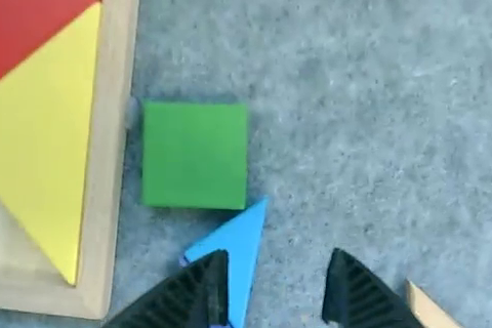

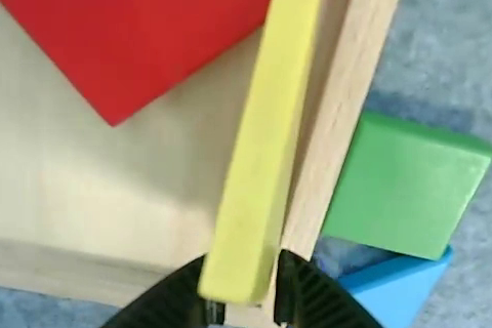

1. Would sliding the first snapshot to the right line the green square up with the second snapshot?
yes
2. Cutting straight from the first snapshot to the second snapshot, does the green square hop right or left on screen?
right
